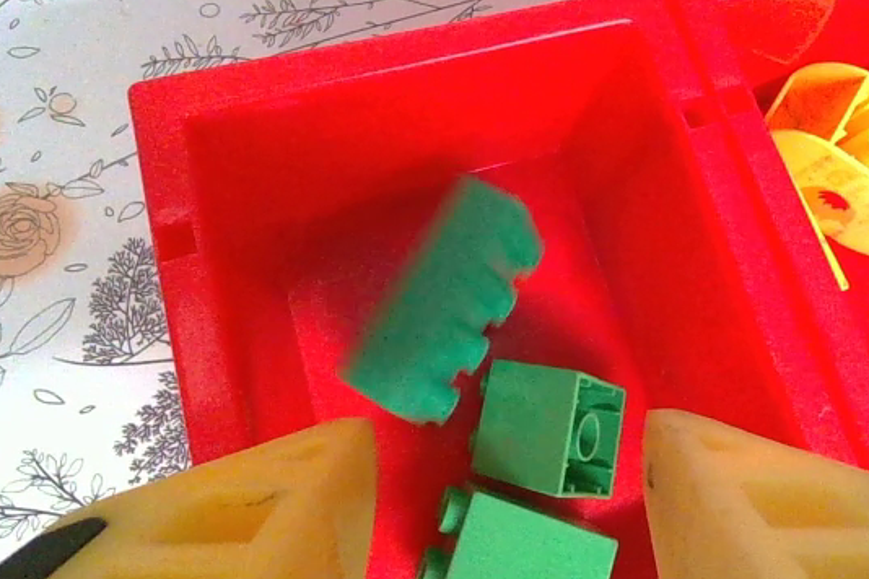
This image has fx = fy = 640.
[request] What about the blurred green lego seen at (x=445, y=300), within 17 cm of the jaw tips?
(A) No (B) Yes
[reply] (B)
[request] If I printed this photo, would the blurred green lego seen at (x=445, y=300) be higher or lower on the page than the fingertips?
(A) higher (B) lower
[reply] (A)
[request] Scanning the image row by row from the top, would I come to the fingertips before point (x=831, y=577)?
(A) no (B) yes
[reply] (B)
